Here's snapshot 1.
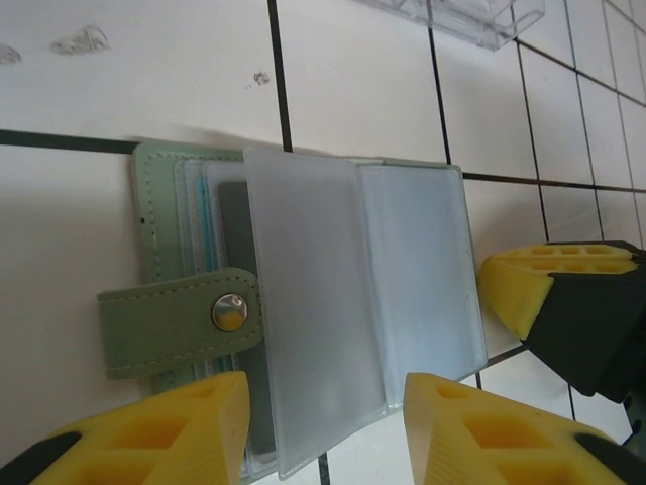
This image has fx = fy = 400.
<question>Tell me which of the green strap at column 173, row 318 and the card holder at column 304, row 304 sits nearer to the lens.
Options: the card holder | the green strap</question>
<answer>the green strap</answer>
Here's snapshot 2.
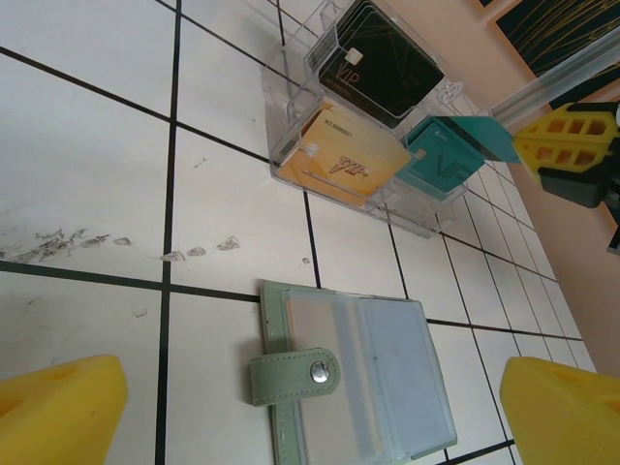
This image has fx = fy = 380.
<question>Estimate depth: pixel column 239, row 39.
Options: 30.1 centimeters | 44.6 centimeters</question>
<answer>30.1 centimeters</answer>
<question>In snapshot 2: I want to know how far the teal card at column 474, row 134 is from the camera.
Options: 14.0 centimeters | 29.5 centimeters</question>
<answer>29.5 centimeters</answer>
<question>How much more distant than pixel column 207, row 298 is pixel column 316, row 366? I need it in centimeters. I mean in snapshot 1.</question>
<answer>3.1 centimeters</answer>
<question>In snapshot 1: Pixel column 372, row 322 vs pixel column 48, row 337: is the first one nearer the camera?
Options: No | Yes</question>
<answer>No</answer>
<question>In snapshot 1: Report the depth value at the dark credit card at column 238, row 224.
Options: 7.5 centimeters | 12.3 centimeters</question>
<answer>12.3 centimeters</answer>
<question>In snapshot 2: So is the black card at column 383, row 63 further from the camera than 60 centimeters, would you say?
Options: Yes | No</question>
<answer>No</answer>
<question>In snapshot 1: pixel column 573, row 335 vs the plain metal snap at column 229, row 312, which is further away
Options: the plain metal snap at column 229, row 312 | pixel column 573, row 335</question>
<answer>pixel column 573, row 335</answer>
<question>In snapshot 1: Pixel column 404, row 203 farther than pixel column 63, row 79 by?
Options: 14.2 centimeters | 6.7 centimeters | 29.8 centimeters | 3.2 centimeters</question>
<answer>6.7 centimeters</answer>
